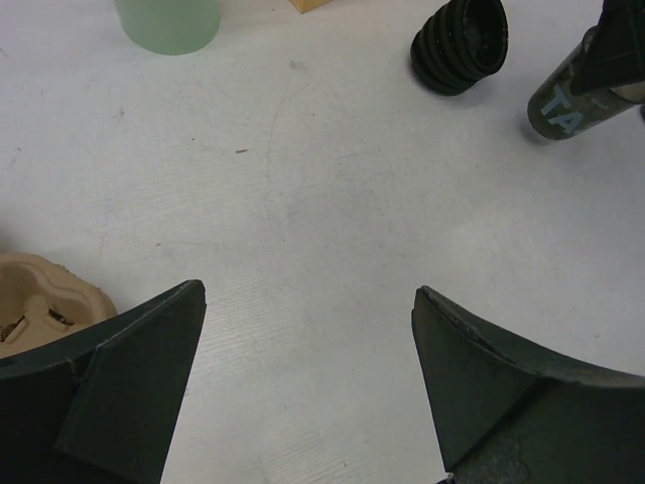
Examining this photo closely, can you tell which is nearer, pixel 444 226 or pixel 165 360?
pixel 165 360

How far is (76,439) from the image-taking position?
73mm

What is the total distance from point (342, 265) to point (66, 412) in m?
0.315

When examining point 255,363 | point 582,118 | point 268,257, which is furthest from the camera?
point 582,118

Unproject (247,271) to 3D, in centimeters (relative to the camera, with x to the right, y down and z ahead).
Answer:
(-6.6, 2.3, 36.1)

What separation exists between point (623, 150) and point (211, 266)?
0.515 meters

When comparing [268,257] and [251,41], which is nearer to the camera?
[268,257]

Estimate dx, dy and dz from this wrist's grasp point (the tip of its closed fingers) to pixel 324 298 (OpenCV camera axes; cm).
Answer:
(0.8, 3.1, 21.6)

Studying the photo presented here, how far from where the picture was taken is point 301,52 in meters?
0.452

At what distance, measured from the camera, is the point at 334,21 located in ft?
1.563

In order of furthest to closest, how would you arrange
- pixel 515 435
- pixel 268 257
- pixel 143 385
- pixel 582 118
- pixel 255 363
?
pixel 582 118 → pixel 268 257 → pixel 255 363 → pixel 143 385 → pixel 515 435

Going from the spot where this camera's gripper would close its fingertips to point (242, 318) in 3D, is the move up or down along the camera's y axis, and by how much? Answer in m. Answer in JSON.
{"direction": "down", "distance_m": 0.045}

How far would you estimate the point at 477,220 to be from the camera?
0.421 m

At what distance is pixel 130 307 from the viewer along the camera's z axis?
1.095 ft

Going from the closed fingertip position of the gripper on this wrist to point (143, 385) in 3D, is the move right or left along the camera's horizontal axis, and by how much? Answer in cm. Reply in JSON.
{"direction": "left", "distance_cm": 4.0}

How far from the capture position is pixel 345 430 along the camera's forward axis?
333 mm

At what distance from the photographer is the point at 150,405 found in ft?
0.343

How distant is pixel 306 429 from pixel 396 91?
37.0 cm

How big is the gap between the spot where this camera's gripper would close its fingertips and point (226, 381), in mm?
216

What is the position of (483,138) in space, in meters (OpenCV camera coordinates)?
(0.189, -0.125, 0.458)

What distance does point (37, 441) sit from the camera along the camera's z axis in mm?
64

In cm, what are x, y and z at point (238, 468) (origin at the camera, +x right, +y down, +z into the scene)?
(-6.5, 17.5, 31.0)

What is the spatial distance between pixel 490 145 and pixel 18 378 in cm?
48.4

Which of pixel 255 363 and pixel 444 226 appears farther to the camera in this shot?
pixel 444 226

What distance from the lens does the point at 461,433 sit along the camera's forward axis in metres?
0.097

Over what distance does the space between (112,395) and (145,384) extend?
0.63 inches

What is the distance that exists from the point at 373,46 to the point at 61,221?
15.20 inches
